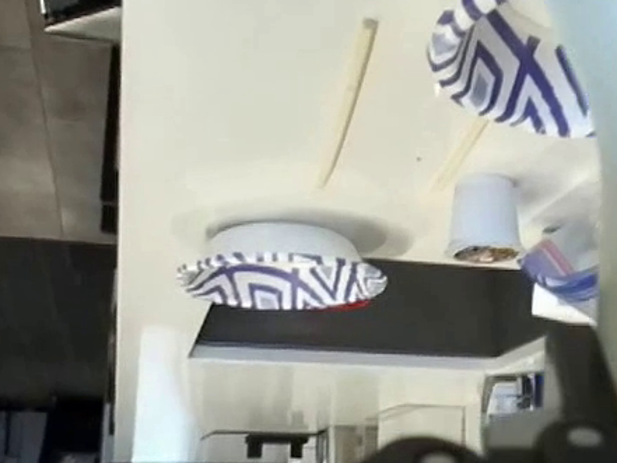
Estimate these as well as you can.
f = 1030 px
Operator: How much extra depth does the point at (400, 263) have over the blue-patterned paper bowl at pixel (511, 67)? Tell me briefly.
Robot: About 39.9 centimetres further away.
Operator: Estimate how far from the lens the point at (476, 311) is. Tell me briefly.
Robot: I'd estimate 142.1 centimetres.
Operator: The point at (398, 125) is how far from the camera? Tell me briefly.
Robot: About 54.7 centimetres from the camera.
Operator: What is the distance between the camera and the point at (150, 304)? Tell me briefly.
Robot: 101.8 centimetres.
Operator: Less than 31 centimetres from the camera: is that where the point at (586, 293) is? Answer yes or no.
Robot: No
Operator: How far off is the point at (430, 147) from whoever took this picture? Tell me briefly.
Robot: Roughly 57.7 centimetres from the viewpoint.
